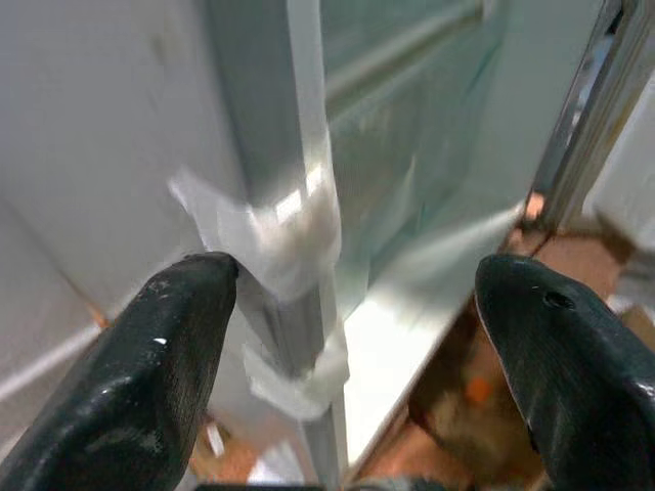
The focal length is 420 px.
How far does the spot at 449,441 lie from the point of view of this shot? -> approx. 56.4 centimetres
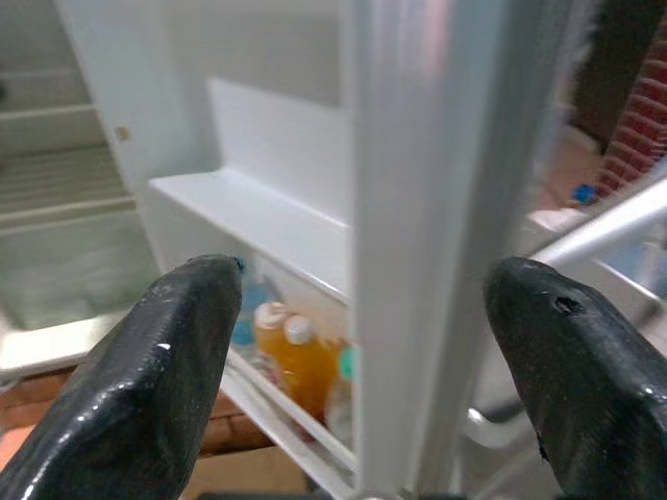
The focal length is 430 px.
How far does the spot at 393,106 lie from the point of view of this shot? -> approx. 19.2 centimetres
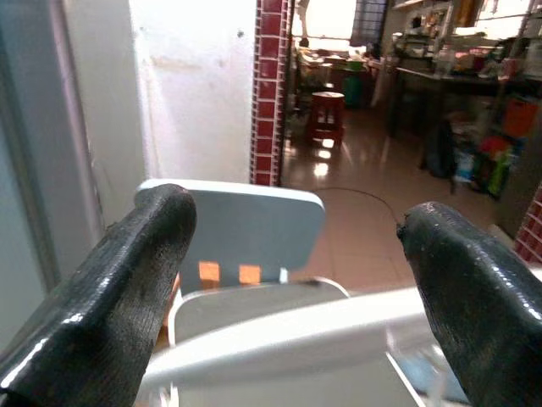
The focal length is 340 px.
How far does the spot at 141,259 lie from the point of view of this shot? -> approx. 6.8 centimetres
